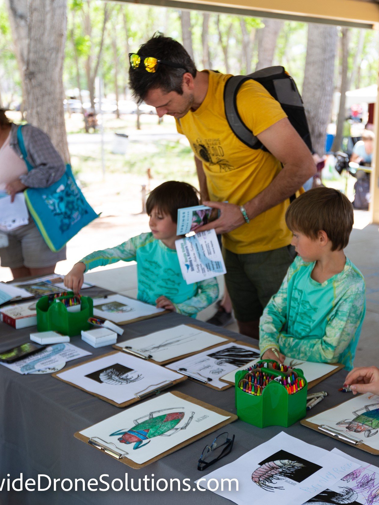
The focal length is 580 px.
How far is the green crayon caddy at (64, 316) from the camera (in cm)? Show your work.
Endpoints: (36, 313), (93, 313)
True span ≈ 20.8 cm
Span in pixels = 93 − 36 = 57 px
Depth = focal length × true span ÷ span in pixels = 580 × 20.8 ÷ 57 = 211.6 cm
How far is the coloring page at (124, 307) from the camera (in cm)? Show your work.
Endpoints: (93, 299), (164, 310)
True span ≈ 30.4 cm
Span in pixels = √((164 − 93)² + (310 − 299)²) = 72 px
Depth = focal length × true span ÷ span in pixels = 580 × 30.4 ÷ 72 = 244.9 cm
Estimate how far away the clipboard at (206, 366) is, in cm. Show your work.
Endpoints: (166, 366), (258, 350)
True span ≈ 28.1 cm
Span in pixels = √((258 − 166)² + (366 − 350)²) = 93 px
Depth = focal length × true span ÷ span in pixels = 580 × 28.1 ÷ 93 = 175.2 cm
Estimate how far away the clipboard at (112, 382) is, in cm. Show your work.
Endpoints: (54, 374), (185, 379)
True span ≈ 37.2 cm
Span in pixels = √((185 − 54)² + (379 − 374)²) = 131 px
Depth = focal length × true span ÷ span in pixels = 580 × 37.2 ÷ 131 = 164.7 cm
